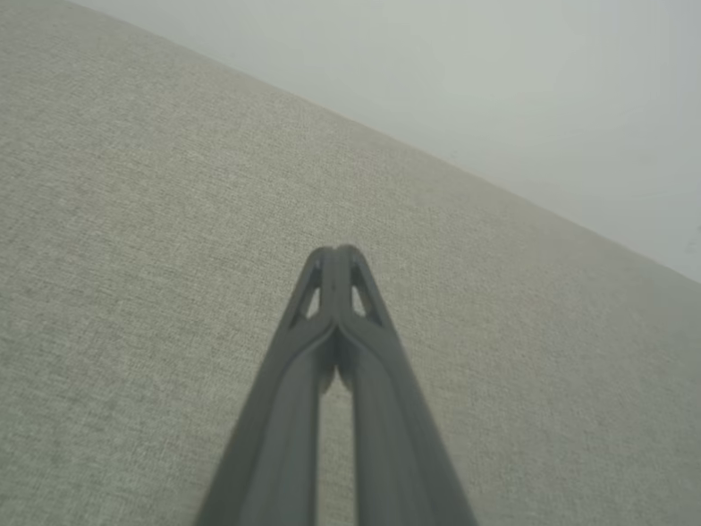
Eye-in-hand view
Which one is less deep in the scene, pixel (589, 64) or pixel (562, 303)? Pixel (562, 303).
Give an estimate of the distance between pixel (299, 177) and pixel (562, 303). Approx. 23.0 cm.
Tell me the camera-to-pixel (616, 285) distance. Approx. 42.0 cm.
